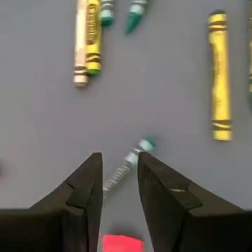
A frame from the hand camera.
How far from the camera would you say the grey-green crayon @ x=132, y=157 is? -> Approx. 15.5 cm
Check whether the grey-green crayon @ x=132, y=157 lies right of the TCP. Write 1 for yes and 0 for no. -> 1
